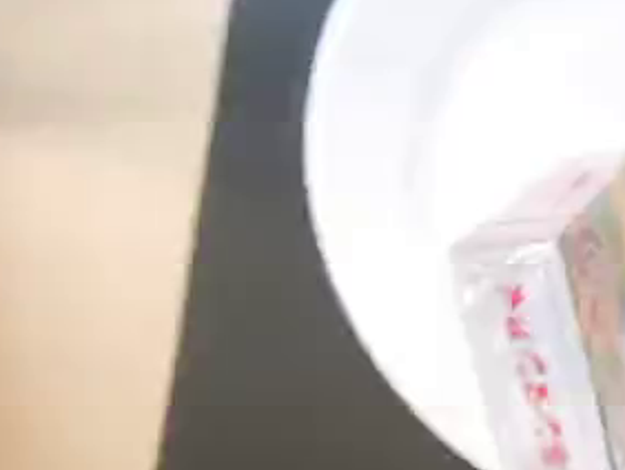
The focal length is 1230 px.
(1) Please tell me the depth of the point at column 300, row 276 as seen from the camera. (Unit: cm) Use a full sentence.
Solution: The point at column 300, row 276 sits 30.7 cm from the camera.
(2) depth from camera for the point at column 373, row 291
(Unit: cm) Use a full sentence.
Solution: The distance between the lens and the point at column 373, row 291 is 28.9 cm.
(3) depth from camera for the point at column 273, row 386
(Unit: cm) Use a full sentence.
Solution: Along the camera's viewing axis, the point at column 273, row 386 is 32.6 cm out.
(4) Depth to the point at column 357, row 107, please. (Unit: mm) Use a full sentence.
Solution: Seen from the camera, the point at column 357, row 107 lies at a depth of 275 mm.
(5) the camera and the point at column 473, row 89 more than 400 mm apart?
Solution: nope
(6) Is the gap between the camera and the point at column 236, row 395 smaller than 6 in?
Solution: nope
